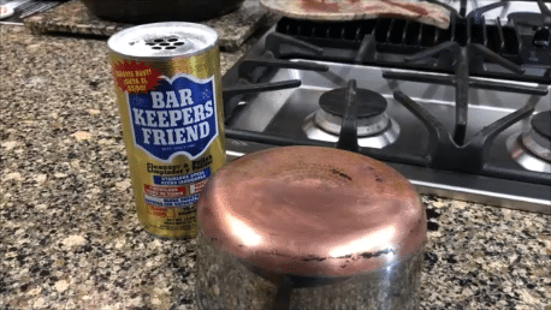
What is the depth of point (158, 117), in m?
0.430
